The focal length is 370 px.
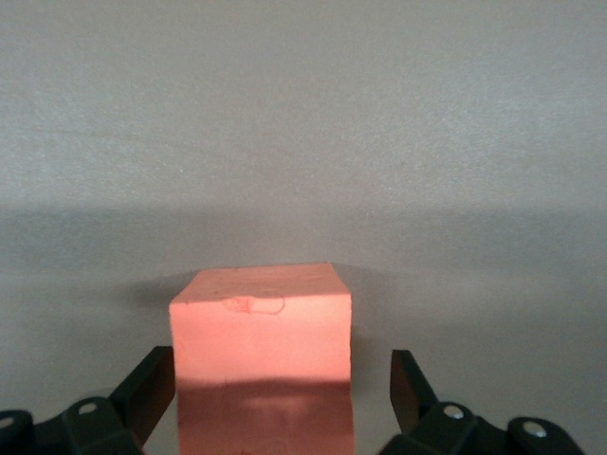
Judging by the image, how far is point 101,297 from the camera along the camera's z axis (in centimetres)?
17.3

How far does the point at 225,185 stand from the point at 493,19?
0.146 meters

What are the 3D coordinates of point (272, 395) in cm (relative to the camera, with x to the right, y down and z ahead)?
(-1.1, 5.4, 12.1)

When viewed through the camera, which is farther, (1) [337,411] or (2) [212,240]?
(2) [212,240]

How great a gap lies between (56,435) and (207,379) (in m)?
0.042

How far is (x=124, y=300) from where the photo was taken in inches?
6.83

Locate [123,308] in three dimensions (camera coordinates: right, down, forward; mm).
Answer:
(-87, 37, 174)

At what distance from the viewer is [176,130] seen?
0.166 m

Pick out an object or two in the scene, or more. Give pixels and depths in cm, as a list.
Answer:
- orange block [262, 360]: 12.0 cm

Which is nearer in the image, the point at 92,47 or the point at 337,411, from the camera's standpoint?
the point at 337,411

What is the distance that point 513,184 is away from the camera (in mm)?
177

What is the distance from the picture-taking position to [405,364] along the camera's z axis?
0.442 feet

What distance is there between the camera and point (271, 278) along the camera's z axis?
0.148 metres

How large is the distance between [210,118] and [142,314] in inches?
3.83

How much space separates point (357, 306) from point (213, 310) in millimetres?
83

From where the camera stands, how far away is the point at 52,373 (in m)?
0.176

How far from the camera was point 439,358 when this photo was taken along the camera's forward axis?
0.184 meters
